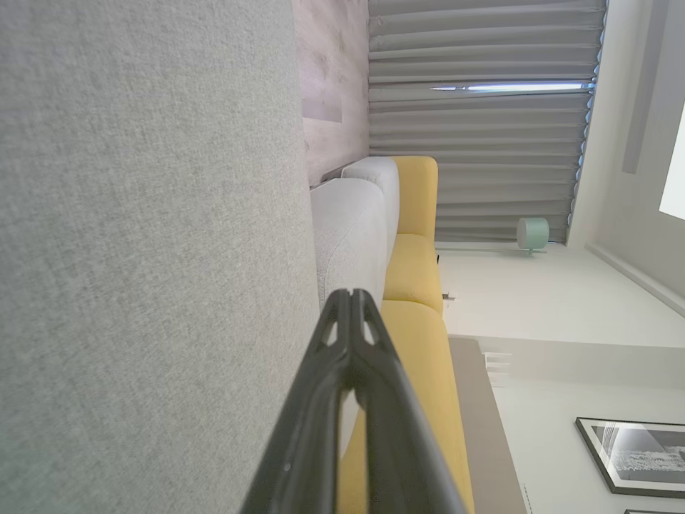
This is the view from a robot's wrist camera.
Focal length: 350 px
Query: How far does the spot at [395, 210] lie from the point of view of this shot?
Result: The camera is 224.2 cm from the spot at [395, 210].
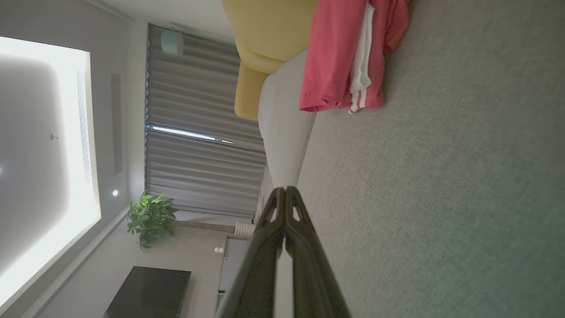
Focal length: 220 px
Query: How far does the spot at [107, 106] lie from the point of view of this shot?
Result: The camera is 286.7 cm from the spot at [107, 106].
